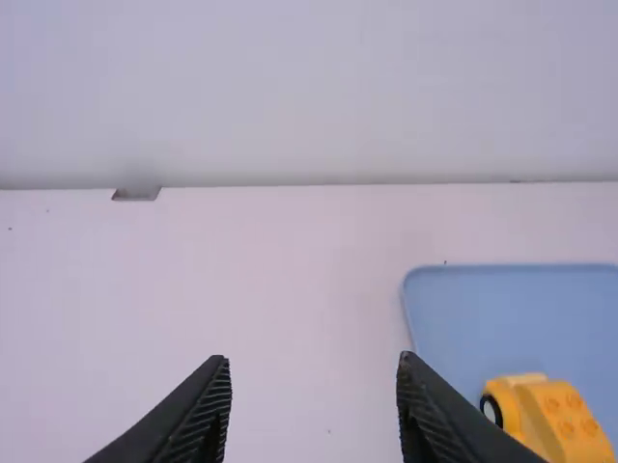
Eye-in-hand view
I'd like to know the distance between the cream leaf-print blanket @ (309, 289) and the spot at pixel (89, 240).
not in the image
